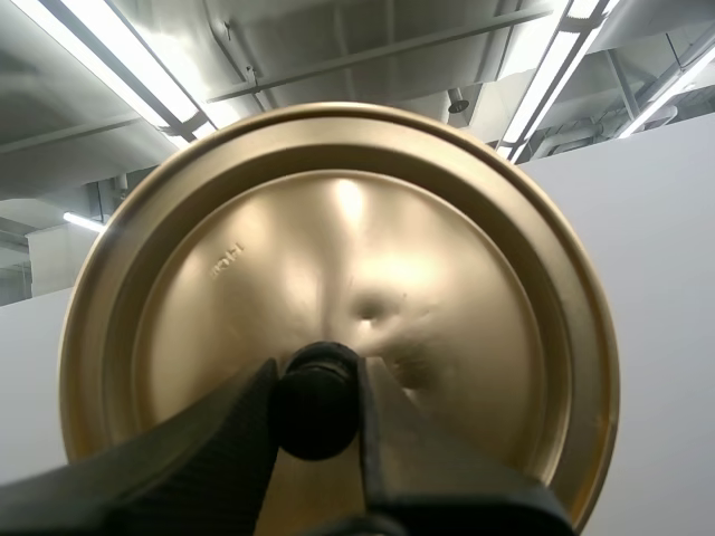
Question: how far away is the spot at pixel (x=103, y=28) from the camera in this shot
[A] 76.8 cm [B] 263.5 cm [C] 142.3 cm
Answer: C

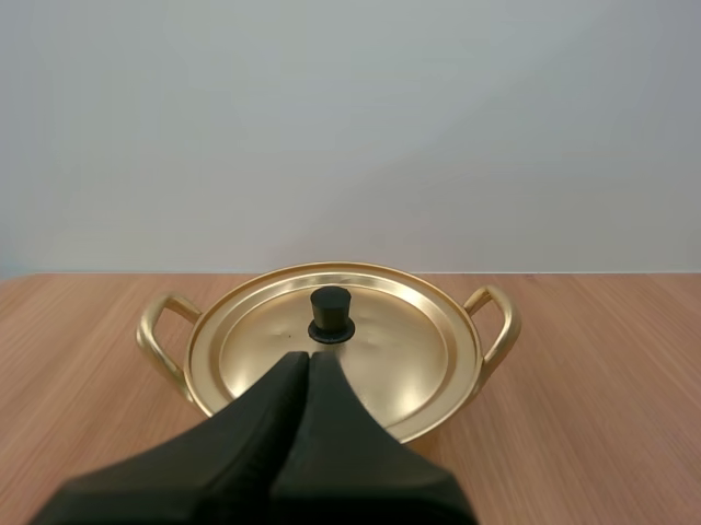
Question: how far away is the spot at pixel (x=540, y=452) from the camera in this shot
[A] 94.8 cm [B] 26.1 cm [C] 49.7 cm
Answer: B

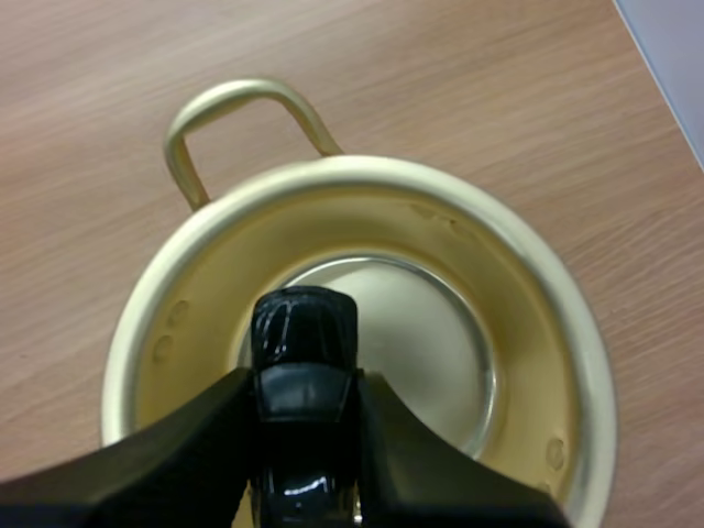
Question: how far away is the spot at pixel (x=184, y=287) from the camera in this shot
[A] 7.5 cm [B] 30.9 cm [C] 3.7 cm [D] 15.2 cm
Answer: D

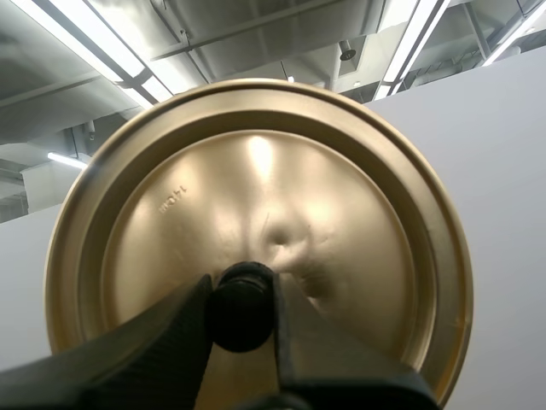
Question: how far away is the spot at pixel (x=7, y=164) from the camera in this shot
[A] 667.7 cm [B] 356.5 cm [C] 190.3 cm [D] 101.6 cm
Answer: B

